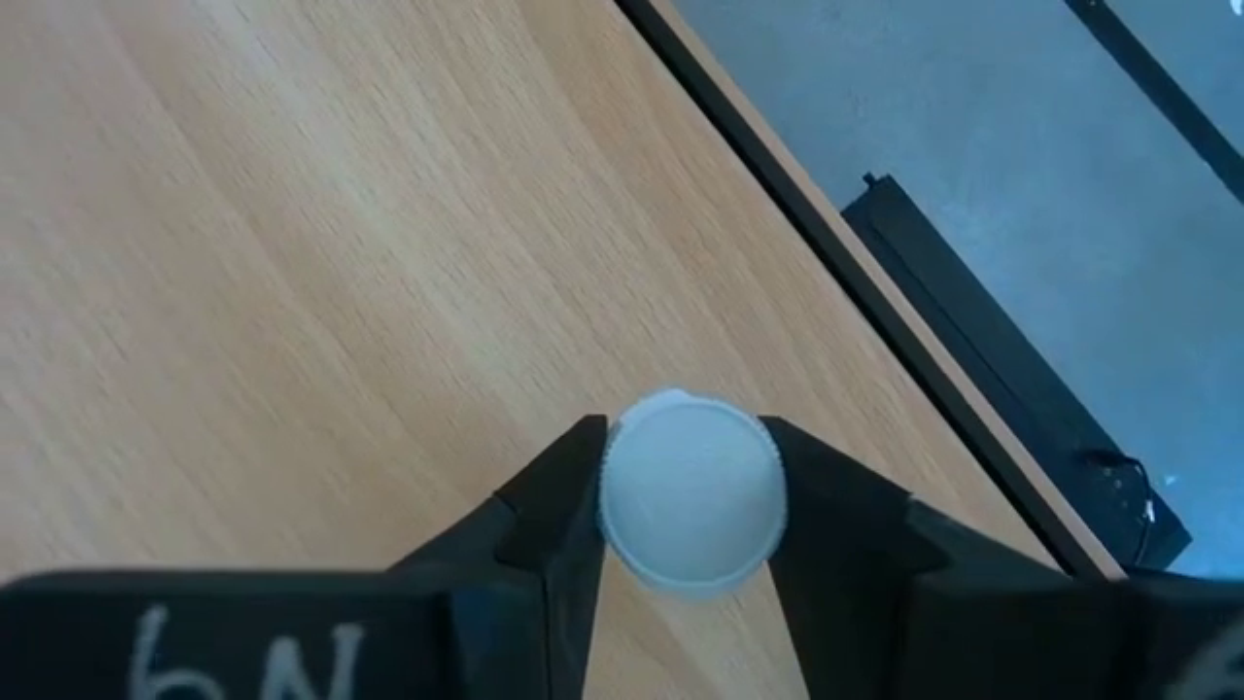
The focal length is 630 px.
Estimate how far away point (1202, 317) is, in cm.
112.9
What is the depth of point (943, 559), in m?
0.062
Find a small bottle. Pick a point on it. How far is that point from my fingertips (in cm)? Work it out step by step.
Where the fingertips would meet: pixel (683, 454), depth ≈ 10.9 cm
Small bottle: pixel (691, 492), depth ≈ 8.8 cm
Forward = object depth − fingertip depth = 8.8 − 10.9 = -2.1 cm
Right of the fingertips ≈ -0.1 cm
Down from the fingertips ≈ 0.2 cm
Straight-line distance = √(forward² + right² + down²) = √((-2.1)² + (-0.1)² + 0.2²) = 2.1 cm
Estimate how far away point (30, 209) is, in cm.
14.4
